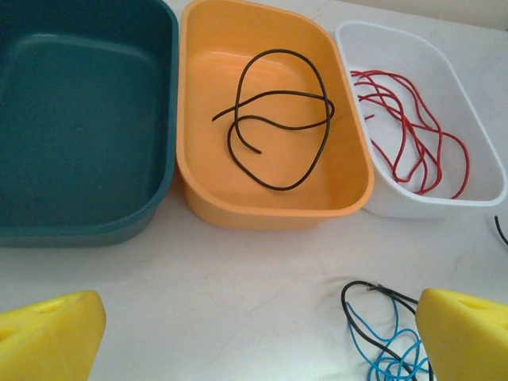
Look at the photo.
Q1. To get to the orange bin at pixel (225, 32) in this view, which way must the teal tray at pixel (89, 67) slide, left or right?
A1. right

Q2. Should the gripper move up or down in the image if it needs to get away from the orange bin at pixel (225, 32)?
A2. down

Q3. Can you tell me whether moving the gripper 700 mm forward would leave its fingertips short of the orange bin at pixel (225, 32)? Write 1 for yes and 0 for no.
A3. 0

